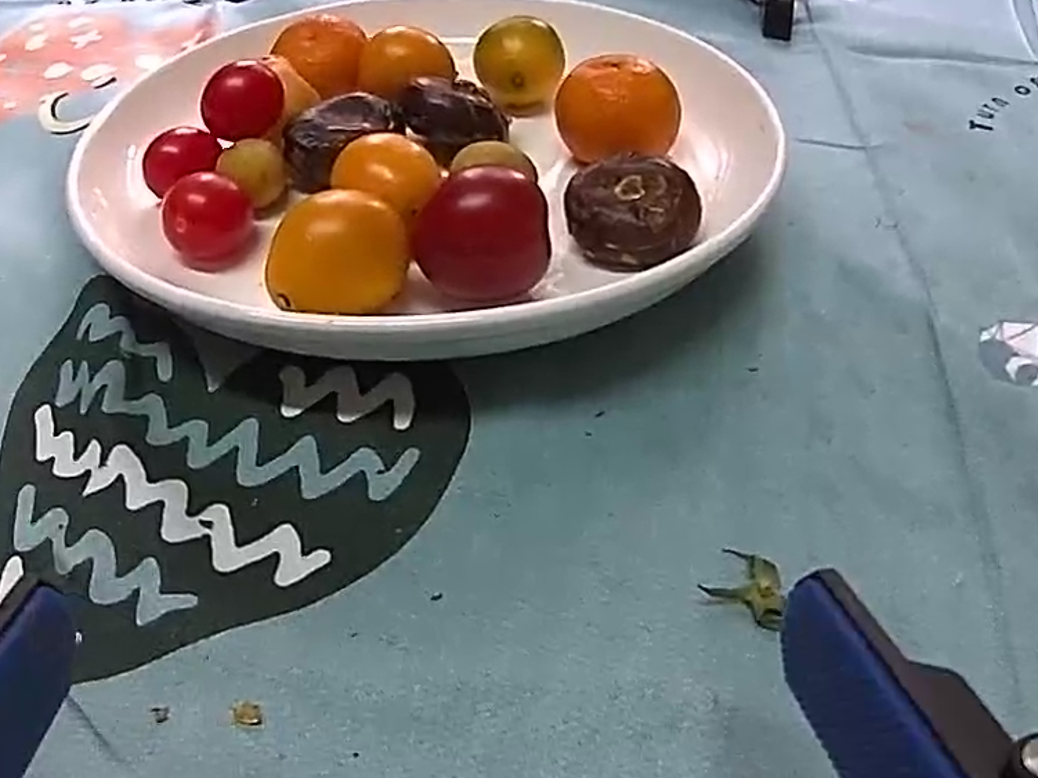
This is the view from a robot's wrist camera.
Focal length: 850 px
### Reading this photo left to right like a line of text, which comes first, the dark brown round fruit at <633, 207> or the red cherry tomato at <203, 213>?
the red cherry tomato

### Does moving the dark brown round fruit at <633, 207> leftward, as the camera sees it, eat into the gap between it and the red cherry tomato at <203, 213>?
yes

### Would the white plate at <733, 145> sit on the right once the photo is rotated through 180 degrees?
no

